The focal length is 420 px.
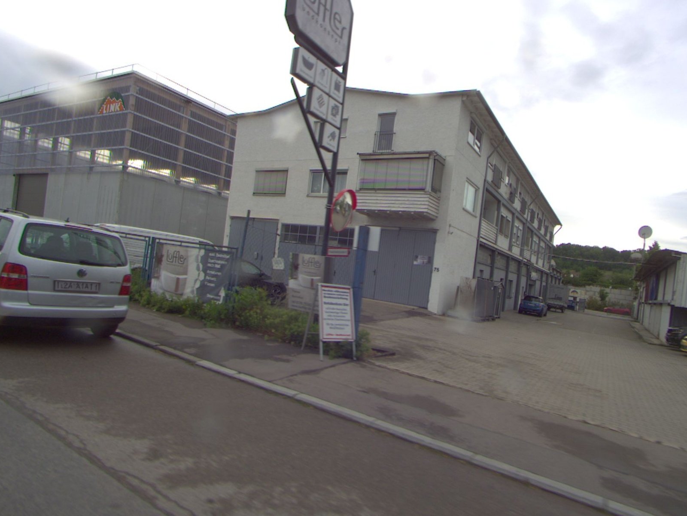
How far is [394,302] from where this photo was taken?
773 inches

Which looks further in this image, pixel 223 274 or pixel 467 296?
pixel 467 296

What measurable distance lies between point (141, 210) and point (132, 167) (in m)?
2.91

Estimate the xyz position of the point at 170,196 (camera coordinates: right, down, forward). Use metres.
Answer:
(-13.25, -4.52, 33.63)

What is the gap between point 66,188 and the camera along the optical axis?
35.0m

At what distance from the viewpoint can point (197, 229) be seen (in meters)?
35.9

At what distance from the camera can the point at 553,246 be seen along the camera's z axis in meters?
49.1

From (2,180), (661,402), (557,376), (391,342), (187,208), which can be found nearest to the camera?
(661,402)

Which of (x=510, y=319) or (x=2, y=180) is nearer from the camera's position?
(x=510, y=319)

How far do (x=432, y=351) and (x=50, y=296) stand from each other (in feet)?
22.6

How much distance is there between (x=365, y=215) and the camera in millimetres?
20480

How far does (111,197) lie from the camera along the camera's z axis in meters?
31.3

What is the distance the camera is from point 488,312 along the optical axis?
20.0 meters

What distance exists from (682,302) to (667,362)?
32.3 ft

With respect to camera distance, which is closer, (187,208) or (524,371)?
(524,371)

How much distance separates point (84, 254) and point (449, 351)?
23.7 ft

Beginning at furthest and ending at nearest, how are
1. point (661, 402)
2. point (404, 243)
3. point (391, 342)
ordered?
point (404, 243) → point (391, 342) → point (661, 402)

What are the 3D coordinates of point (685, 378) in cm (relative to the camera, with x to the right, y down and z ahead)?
(863, 292, 1011)

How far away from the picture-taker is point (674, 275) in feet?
73.9

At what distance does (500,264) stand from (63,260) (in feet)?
88.3

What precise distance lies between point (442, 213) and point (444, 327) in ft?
18.6

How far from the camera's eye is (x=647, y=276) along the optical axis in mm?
36426

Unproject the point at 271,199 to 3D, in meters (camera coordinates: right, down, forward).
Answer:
(-4.05, -3.20, 24.46)
